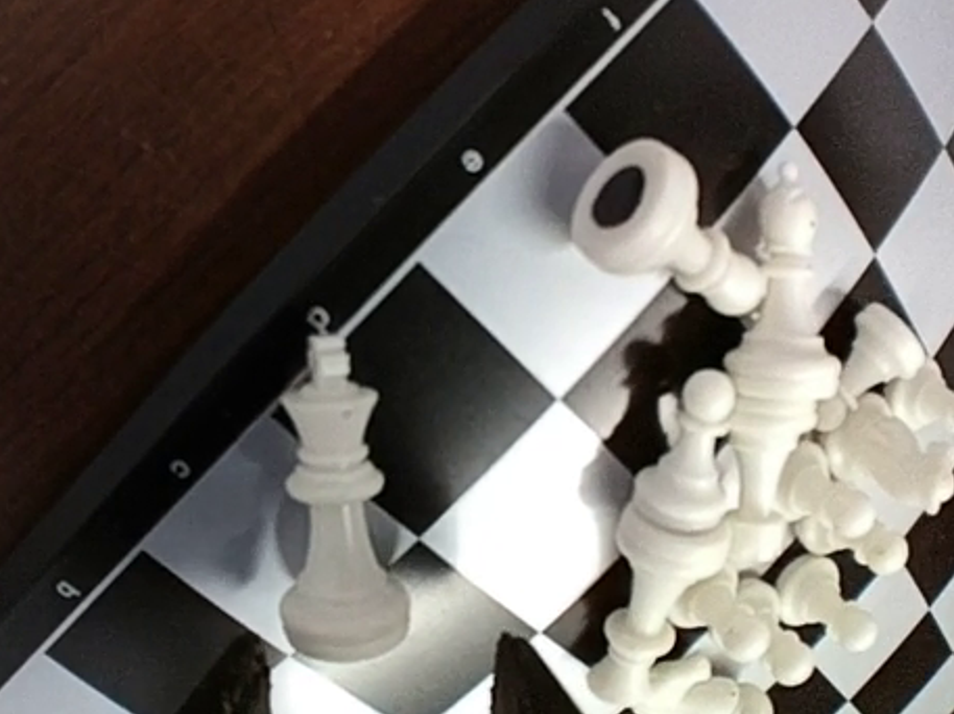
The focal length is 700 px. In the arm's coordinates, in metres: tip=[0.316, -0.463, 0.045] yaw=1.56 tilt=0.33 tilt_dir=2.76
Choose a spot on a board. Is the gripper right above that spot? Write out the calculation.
Board: pixel (781, 7)
Going straight down, the gripper lands at: (381, 660)
Error right in the image ≈ 0.072 m
Error up in the image ≈ 0.103 m
Image right, in the arm's axes = (cos(yaw), sin(yaw)) = (cos(1.56), sin(1.56)) = (0.011, 1.000)
Image up, in the arm's axes = (-sin(yaw), cos(yaw)) = (-1.000, 0.011)
Move = error right × image right + error up × image up = 0.072 × (0.011, 1.000) + 0.103 × (-1.000, 0.011) = (-0.102, 0.073) m
Target = tip + move = (0.316, -0.463) + (-0.102, 0.073) = (0.214, -0.390) m
Length of the move = √((-0.102)² + 0.073²) = 0.125 m
Lined up (within 0.02 m)? 0.125 ≥ 0.02, so no
